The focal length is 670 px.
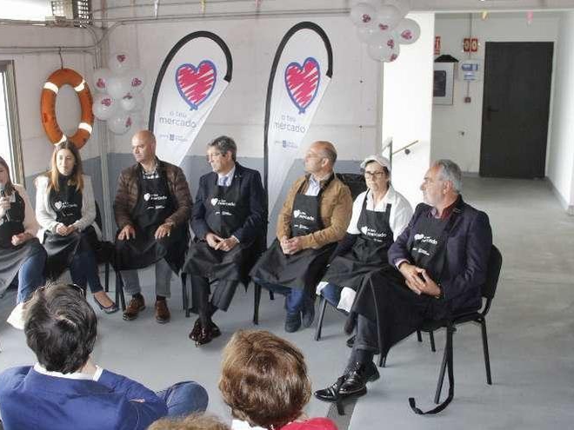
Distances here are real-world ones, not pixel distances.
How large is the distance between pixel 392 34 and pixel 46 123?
2.58 m

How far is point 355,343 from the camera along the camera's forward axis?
3.43 meters

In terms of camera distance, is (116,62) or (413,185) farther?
(413,185)

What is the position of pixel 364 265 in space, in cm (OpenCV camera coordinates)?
(43, 28, 377)

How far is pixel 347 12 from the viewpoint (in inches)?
193

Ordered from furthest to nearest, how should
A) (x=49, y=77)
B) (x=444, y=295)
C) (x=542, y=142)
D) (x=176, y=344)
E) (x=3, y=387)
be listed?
(x=542, y=142) → (x=49, y=77) → (x=176, y=344) → (x=444, y=295) → (x=3, y=387)

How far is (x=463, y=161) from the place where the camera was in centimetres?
985

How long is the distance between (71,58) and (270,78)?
1.62 metres

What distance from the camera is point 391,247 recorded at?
141 inches

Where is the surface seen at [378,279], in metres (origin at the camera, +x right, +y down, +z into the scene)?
(0.44, 0.31, 3.25)

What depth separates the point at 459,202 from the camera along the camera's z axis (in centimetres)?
341

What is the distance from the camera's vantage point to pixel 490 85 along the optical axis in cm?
951

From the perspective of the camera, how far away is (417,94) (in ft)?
22.3

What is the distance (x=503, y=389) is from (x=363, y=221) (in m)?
1.17

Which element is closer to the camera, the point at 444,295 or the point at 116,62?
the point at 444,295

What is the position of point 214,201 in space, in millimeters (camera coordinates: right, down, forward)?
(-485, -93, 4446)

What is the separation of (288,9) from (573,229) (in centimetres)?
381

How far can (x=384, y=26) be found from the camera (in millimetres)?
4516

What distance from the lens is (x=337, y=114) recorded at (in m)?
5.09

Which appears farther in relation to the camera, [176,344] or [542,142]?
[542,142]

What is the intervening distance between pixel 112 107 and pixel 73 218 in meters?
1.19

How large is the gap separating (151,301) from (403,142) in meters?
3.34

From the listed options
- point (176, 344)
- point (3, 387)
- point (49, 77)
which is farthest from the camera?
point (49, 77)
